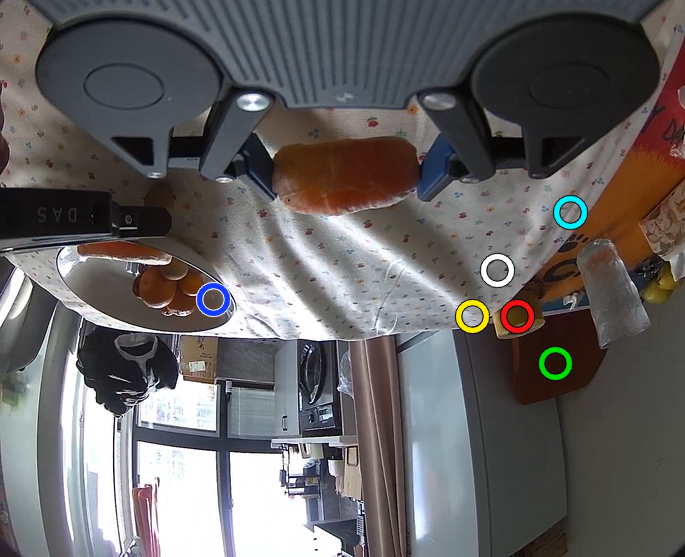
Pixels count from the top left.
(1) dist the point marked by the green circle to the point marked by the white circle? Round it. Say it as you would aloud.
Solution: Thirty-two inches.
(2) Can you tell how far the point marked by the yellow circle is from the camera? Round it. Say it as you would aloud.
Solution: Eighteen inches.
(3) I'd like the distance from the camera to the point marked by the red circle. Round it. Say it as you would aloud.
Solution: Sixteen inches.
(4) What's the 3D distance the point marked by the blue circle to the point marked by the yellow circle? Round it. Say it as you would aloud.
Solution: Fourteen inches.
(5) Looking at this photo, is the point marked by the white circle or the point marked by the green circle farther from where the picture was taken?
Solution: The point marked by the green circle.
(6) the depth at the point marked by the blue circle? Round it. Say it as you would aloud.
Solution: Thirteen inches.
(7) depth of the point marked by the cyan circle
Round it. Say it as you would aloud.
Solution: Ten inches.
